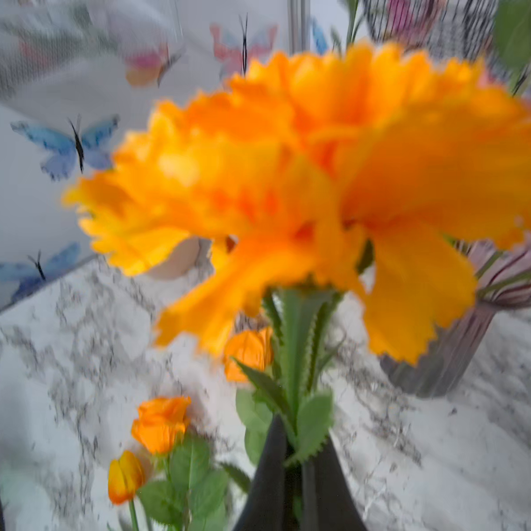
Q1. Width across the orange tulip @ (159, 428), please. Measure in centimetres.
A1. 5.8

